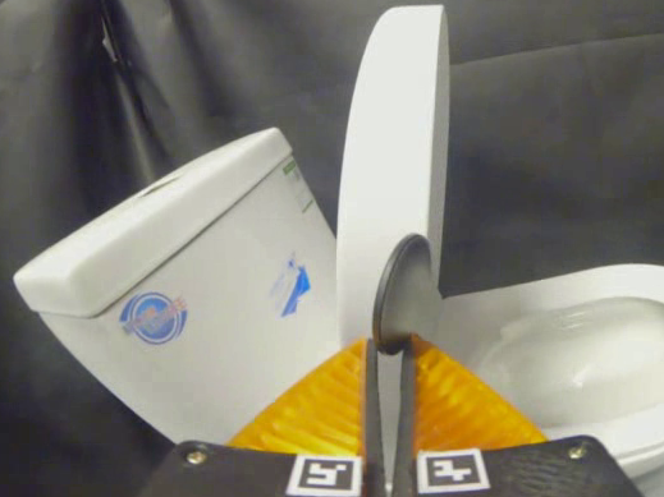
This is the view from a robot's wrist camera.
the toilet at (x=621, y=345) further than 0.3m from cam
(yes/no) Yes
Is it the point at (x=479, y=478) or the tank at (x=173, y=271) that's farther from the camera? The tank at (x=173, y=271)
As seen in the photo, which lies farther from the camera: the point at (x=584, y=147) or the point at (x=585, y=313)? The point at (x=584, y=147)
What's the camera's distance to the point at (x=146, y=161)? 0.650m
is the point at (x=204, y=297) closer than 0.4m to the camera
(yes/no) Yes
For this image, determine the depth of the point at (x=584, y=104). 0.581m
